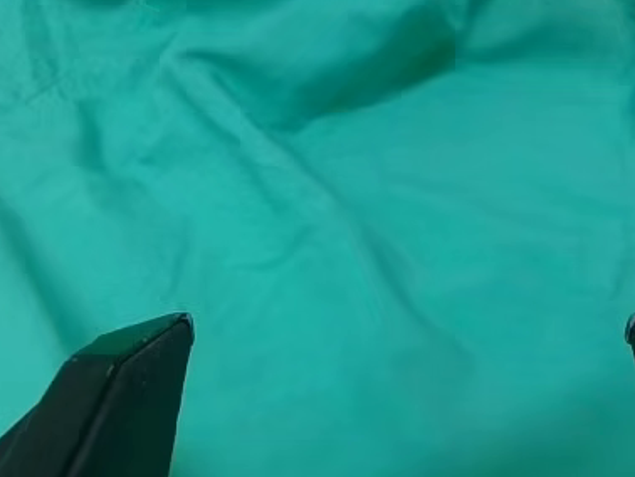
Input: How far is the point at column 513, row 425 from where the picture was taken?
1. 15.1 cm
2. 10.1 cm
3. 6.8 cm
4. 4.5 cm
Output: 1
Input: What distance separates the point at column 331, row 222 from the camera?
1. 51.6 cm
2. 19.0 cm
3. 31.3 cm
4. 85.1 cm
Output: 2
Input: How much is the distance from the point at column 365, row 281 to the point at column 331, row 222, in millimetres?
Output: 22 mm
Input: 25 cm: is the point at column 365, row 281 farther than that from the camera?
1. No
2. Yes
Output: 1
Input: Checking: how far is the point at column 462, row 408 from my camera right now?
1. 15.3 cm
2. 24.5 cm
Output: 1
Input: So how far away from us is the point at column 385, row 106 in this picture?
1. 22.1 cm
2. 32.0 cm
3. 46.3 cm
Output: 1
